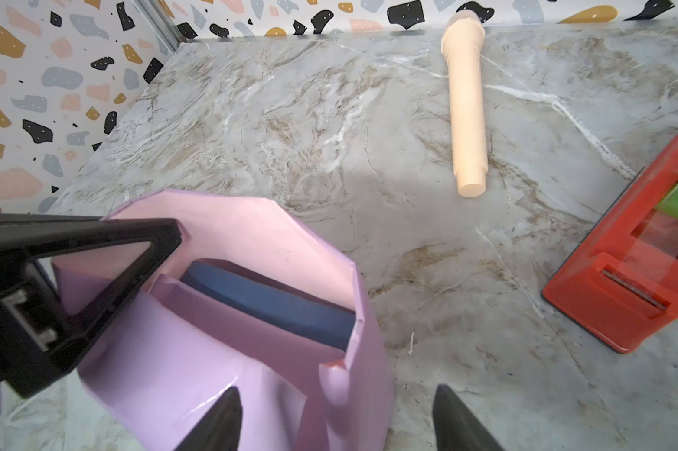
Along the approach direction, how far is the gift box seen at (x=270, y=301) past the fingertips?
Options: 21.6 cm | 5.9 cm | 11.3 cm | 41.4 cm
5.9 cm
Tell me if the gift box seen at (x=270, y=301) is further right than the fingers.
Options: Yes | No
No
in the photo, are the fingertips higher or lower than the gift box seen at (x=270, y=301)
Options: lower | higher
lower
